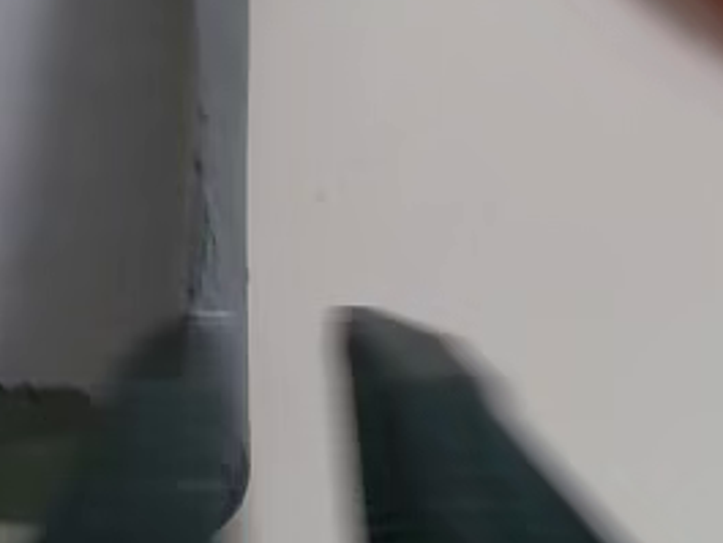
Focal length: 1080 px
[INFO] nearer item, the spot at [656, 17] vs the spot at [394, 437]: The spot at [394, 437].
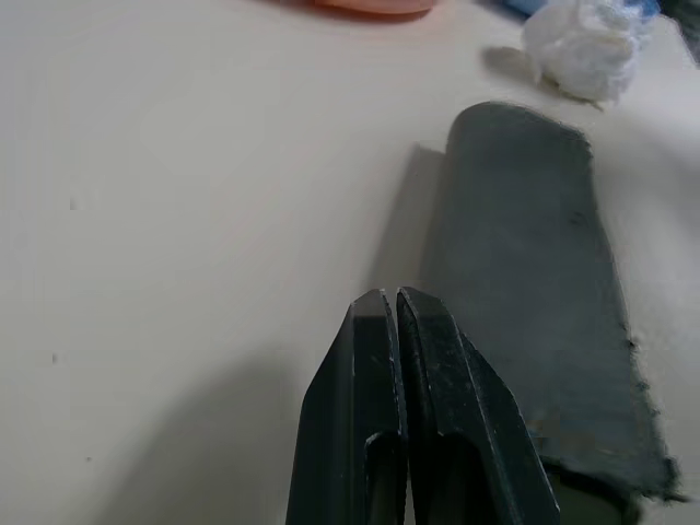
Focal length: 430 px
[INFO] nearer item, the spot at [638, 473] vs the spot at [439, 417]: The spot at [439, 417].
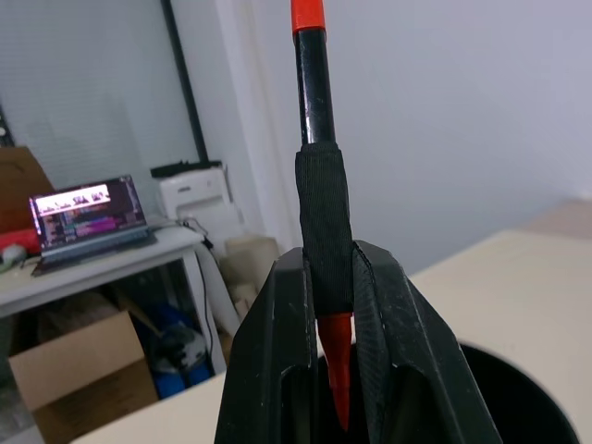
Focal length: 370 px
[INFO] nearer item, the spot at [407, 285] vs the spot at [324, 80]: The spot at [407, 285].
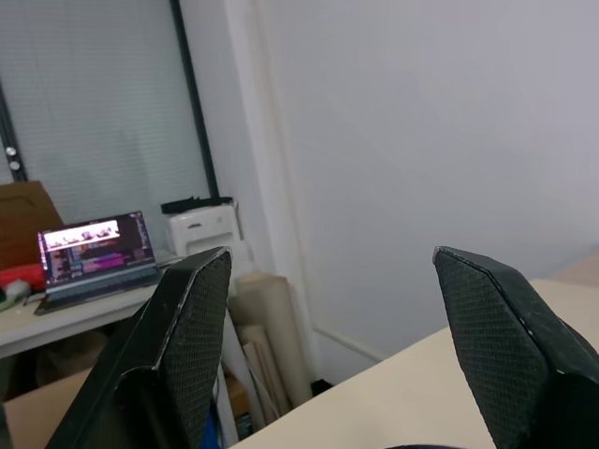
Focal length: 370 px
[INFO] nearer item, the spot at [24, 296] vs the spot at [189, 284]: The spot at [189, 284].
